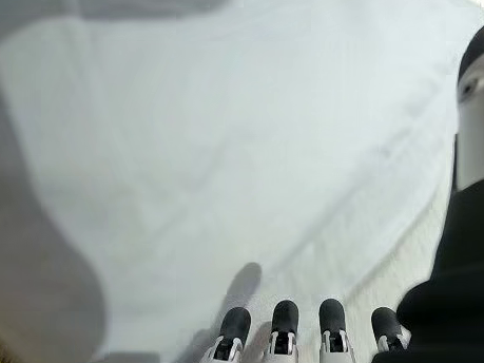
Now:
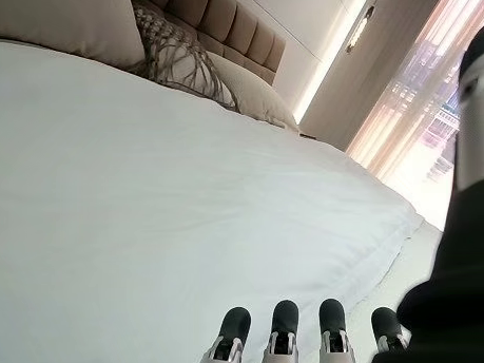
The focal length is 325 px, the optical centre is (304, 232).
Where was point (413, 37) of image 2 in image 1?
out of view
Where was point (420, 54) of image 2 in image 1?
out of view
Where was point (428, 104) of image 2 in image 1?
out of view
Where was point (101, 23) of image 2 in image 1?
out of view
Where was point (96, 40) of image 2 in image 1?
out of view
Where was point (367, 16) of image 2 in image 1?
out of view
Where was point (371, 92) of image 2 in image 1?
out of view
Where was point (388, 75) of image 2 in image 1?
out of view
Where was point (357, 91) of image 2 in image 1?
out of view
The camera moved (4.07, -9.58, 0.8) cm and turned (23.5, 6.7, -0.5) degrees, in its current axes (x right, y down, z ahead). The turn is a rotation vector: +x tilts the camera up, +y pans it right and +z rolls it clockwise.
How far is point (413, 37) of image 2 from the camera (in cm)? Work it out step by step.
In image 1: out of view, so can't triangulate
Depth ≈ 252.5 cm
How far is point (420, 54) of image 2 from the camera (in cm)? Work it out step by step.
In image 1: out of view, so can't triangulate
Depth ≈ 254.8 cm
